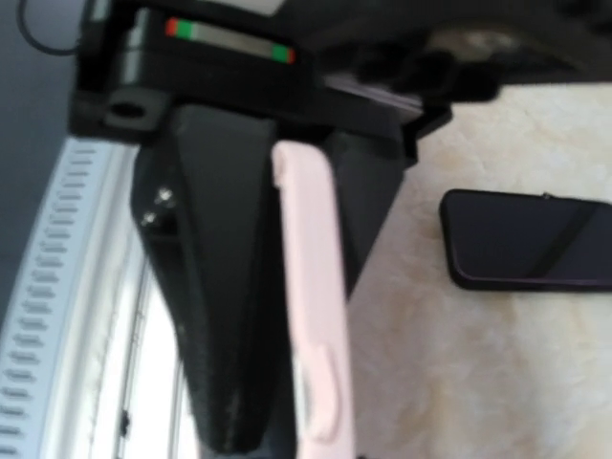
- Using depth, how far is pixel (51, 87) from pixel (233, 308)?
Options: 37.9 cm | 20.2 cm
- 37.9 cm
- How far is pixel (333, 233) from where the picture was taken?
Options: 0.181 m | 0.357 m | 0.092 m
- 0.092 m
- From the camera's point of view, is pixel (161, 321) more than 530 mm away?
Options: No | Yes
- No
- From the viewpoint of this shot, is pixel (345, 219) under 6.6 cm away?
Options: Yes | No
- No
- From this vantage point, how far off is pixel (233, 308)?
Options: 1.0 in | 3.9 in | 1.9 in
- 3.9 in
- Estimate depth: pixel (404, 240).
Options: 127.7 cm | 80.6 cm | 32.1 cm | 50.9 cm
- 32.1 cm
